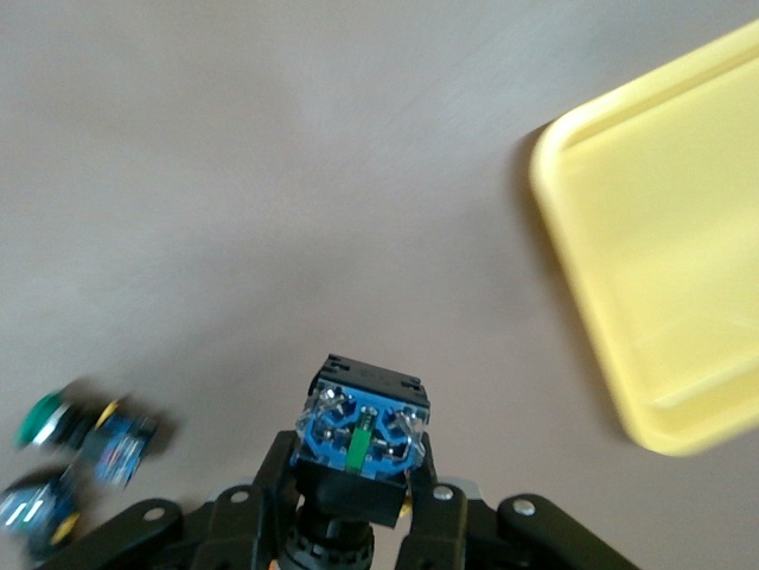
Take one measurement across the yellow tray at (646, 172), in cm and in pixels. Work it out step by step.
True size ≈ 25.9 cm
Edge pixels: (645, 75), (645, 447)
Size in the image = 447 − 75 = 372 px
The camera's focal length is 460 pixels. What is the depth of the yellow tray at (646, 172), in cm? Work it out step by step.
Distance from the camera = focal length × true size / size in the image = 460 × 25.9 / 372 = 32.0 cm
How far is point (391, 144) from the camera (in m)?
0.310
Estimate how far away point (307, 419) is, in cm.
12.8
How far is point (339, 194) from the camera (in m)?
0.315
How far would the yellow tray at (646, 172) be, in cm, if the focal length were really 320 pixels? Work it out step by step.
Distance from the camera = focal length × true size / size in the image = 320 × 25.9 / 372 = 22.3 cm
